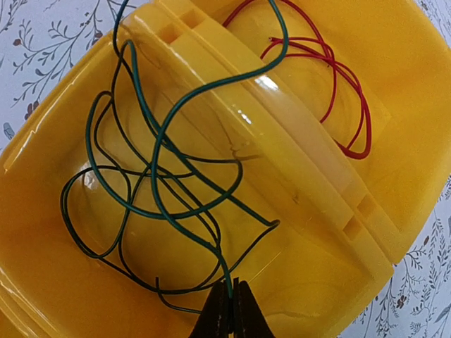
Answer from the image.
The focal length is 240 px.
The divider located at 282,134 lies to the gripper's right.
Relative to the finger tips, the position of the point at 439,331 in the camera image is lower.
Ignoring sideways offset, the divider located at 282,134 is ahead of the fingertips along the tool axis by 0.6cm.
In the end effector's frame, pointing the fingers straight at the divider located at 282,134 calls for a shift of 1.5cm to the right and 6.6cm up.
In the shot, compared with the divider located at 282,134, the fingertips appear lower.
